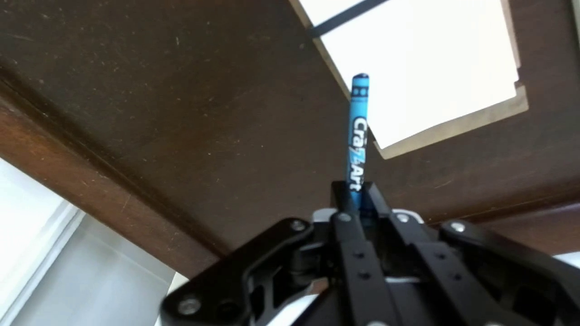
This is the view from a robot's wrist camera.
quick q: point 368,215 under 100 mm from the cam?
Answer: No
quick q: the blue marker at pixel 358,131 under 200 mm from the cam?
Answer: Yes
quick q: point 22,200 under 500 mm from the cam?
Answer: No
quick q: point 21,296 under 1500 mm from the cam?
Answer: Yes
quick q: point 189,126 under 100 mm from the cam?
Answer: No
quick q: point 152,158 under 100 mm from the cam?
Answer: No
